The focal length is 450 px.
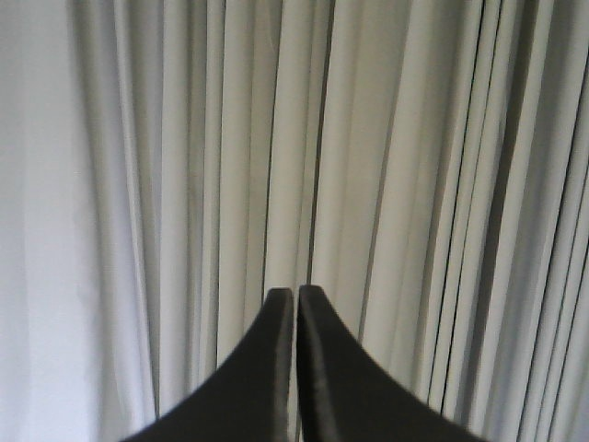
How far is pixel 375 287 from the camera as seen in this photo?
3.441 feet

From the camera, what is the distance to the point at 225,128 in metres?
0.953

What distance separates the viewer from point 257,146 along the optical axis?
101.2cm

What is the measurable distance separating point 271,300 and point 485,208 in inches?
39.25

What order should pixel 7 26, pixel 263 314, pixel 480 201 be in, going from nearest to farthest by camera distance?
pixel 263 314 < pixel 7 26 < pixel 480 201

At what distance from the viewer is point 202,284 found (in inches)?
41.39

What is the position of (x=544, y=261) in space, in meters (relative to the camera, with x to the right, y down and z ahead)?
(0.562, 0.128, 1.041)

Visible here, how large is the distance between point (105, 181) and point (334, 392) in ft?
3.261

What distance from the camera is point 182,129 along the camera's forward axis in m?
0.967

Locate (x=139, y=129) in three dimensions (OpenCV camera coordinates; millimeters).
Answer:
(-333, -162, 971)

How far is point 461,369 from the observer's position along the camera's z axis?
3.603ft

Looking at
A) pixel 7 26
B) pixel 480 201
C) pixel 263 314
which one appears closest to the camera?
pixel 263 314

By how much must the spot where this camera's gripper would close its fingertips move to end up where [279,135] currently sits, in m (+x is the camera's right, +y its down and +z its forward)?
(-0.036, -0.179, 0.852)

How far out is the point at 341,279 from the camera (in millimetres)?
1071

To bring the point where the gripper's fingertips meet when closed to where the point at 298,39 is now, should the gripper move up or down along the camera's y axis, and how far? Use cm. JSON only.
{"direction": "up", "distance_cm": 36.3}

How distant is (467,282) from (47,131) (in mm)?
942

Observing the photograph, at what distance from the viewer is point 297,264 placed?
1073 mm

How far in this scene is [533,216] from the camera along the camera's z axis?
3.426ft

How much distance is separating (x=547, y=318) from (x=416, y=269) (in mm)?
312

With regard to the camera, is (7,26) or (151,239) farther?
(151,239)

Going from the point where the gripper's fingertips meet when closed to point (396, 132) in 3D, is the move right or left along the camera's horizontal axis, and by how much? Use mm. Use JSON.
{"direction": "right", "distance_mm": 216}

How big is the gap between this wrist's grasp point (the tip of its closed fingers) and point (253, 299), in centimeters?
99.5

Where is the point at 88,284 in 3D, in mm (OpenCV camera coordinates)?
(-430, 163, 951)

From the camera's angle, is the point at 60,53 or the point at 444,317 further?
the point at 444,317

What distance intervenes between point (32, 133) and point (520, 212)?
105.1cm

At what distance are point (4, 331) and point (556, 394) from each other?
1252mm

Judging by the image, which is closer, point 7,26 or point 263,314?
point 263,314
